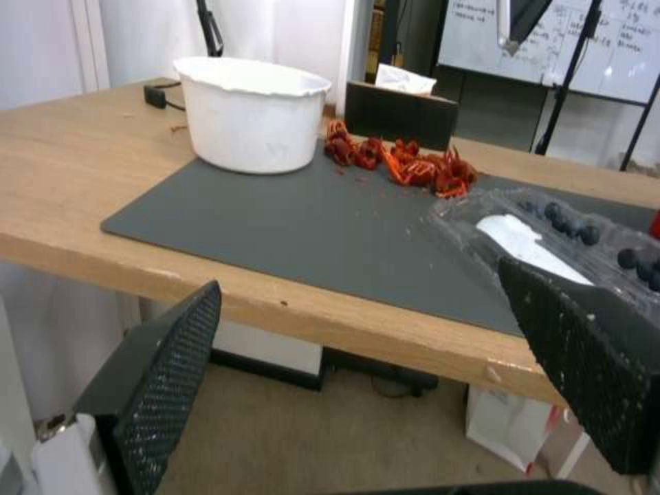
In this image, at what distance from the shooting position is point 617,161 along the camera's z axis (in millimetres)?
2703

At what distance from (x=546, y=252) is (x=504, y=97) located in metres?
2.596

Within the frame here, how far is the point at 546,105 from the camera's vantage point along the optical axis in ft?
8.474

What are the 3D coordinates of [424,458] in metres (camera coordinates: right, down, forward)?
(0.306, 0.507, 1.072)

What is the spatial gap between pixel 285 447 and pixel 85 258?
0.891 meters

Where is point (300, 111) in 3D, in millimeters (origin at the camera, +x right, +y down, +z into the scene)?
(-40, -139, 446)

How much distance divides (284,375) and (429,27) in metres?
2.185

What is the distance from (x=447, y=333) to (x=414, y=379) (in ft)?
3.358

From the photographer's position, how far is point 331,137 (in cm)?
58.2

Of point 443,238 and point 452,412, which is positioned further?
point 452,412

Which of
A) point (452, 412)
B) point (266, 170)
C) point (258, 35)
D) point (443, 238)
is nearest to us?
point (443, 238)

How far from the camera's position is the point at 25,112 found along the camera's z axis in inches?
21.29

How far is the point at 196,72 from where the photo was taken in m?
0.516

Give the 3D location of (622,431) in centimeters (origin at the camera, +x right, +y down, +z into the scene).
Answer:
(6.1, 2.9, 6.9)

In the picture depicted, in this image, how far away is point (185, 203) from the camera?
0.376 metres

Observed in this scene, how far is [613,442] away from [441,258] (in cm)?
29.8

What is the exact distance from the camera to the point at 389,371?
124.2 centimetres

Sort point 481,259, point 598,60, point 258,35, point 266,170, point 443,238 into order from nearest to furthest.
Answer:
1. point 481,259
2. point 443,238
3. point 266,170
4. point 258,35
5. point 598,60

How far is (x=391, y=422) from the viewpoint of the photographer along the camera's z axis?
1151 millimetres

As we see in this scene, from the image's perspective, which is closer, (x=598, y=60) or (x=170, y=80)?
(x=170, y=80)

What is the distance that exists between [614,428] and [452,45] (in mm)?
2607

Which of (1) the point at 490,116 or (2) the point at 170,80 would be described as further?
(1) the point at 490,116

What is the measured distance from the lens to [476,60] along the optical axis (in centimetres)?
230.9
